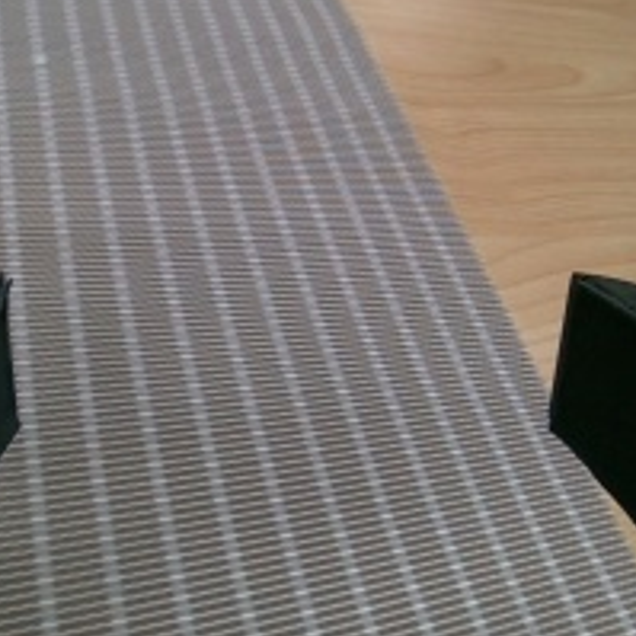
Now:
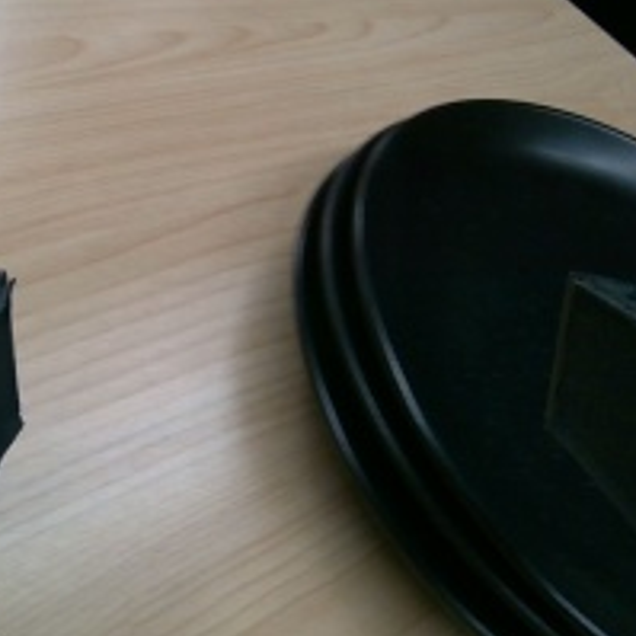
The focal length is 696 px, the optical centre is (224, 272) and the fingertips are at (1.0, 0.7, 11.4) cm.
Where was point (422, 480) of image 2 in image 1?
out of view
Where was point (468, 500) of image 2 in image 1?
out of view
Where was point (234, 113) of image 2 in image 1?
out of view
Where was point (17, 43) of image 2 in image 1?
[532, 65]
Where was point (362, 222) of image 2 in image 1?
out of view
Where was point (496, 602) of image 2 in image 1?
out of view
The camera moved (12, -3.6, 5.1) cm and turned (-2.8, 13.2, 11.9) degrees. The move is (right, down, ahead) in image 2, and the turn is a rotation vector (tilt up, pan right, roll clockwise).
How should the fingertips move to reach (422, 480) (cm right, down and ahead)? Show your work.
Match in image 1: out of view, so can't triangulate
Depth by eye: about 15.4 cm
Right of the camera = (x - centre x) * depth / focal length = (422 - 224) * 15.4 / 696 = 4.4 cm
Down from the camera = (y - centre y) * depth / focal length = (480 - 272) * 15.4 / 696 = 4.6 cm
Offset = (right, down, depth) - fingertips = (4.4, 4.6, 15.4) - (1.0, 0.7, 11.4) = (3.4, 3.9, 4.0) cm
Between the fingers? no
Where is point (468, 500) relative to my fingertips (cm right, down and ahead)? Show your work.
Match in image 1: out of view, so can't triangulate
Depth by eye: about 14.5 cm
Right of the camera = (x - centre x) * depth / focal length = (468 - 224) * 14.5 / 696 = 5.1 cm
Down from the camera = (y - centre y) * depth / focal length = (500 - 272) * 14.5 / 696 = 4.8 cm
Offset = (right, down, depth) - fingertips = (5.1, 4.8, 14.5) - (1.0, 0.7, 11.4) = (4.1, 4.1, 3.1) cm
Between the fingers? no
